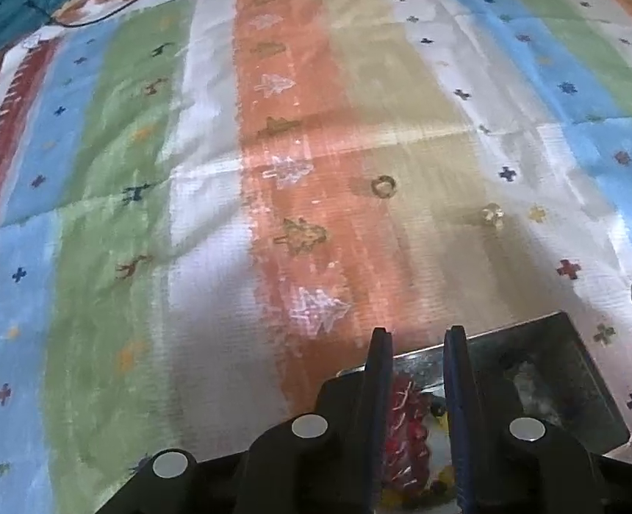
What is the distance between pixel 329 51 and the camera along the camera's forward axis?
48.2 cm

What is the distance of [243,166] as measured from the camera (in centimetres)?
39.2

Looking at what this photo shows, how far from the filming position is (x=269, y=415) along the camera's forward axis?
0.26 m

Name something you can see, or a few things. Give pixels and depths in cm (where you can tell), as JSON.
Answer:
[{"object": "ring", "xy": [384, 187]}, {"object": "shiny metal tray", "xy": [549, 350], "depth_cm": 24.5}, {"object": "striped cloth", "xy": [276, 115], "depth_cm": 42.8}]

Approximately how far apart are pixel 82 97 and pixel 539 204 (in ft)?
1.71

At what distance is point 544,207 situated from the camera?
34.1cm

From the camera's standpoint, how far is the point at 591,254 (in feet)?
1.01

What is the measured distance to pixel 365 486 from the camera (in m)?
0.07

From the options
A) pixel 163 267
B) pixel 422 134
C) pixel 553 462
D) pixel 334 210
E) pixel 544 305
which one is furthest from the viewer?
pixel 422 134

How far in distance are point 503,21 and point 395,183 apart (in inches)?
13.65

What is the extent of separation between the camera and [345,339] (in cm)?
30.2

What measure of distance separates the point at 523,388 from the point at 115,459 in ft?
0.88

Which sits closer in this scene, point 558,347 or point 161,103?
point 558,347

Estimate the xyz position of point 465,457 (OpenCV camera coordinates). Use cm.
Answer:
(2.4, 3.4, 6.8)

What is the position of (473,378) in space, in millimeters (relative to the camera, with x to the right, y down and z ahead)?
(31, 25, 85)

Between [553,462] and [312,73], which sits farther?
[312,73]

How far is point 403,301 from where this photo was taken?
1.026 ft

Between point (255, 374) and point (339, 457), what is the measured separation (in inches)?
8.53
